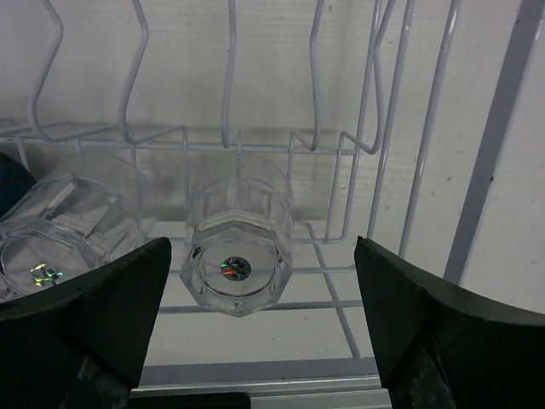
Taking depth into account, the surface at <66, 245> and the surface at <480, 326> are 14.4 centimeters apart.
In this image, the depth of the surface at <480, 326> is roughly 6.5 centimeters.
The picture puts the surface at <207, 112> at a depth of 20.6 centimeters.
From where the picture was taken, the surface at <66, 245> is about 13.4 centimeters away.
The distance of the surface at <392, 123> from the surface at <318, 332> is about 18.2 centimeters.
